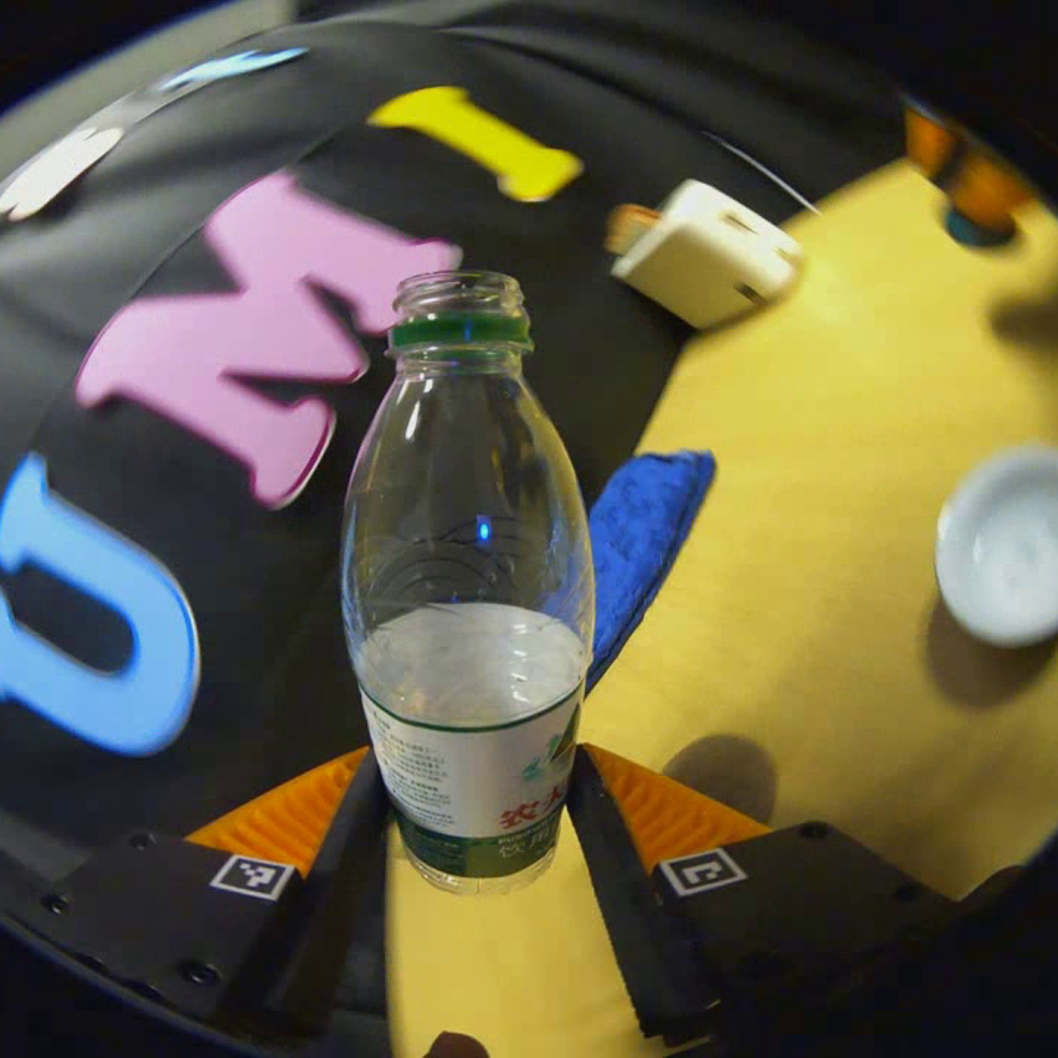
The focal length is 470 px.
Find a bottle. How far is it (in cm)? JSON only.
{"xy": [465, 509], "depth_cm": 9.0}
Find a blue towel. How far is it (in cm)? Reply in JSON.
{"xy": [647, 504], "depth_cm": 43.2}
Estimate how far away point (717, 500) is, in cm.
37.2
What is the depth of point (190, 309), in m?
0.368
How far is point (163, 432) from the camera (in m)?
0.375
